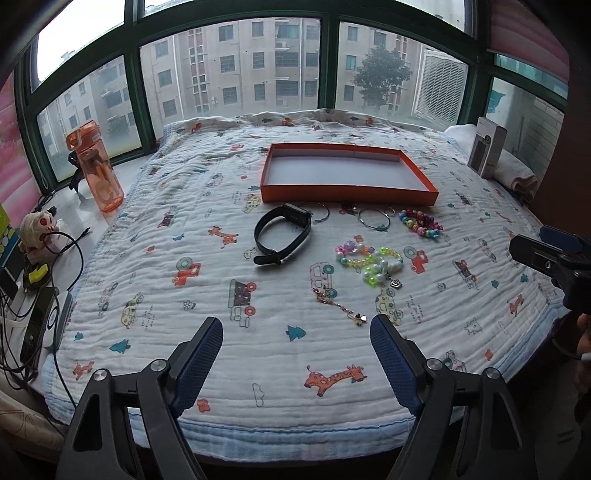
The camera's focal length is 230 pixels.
which one closer to camera, the dark screen at pixel (x=298, y=214) or pixel (x=349, y=198)?
a) pixel (x=349, y=198)
b) the dark screen at pixel (x=298, y=214)

b

Length of the straight line joining pixel (x=152, y=193) and pixel (x=126, y=330)?
a) 14.3 cm
b) 3.3 cm
c) 30.0 cm
d) 6.9 cm

c

Is pixel (x=332, y=252) nearer the camera than pixel (x=248, y=333), or is it the reverse?
a) pixel (x=248, y=333)
b) pixel (x=332, y=252)

a

Let me know the depth of pixel (x=390, y=304).
a) 33.2 cm
b) 22.2 cm

b

I'd like the distance from the camera to pixel (x=126, y=330).
a) 37.5 cm
b) 10.0 cm
c) 19.4 cm

c

I want to know how far pixel (x=152, y=193) is from the camera.
a) 61.2 cm
b) 38.1 cm

b

What's the camera depth reading for pixel (x=239, y=312)?
a) 36.8 cm
b) 12.9 cm
c) 21.8 cm
d) 62.1 cm

c

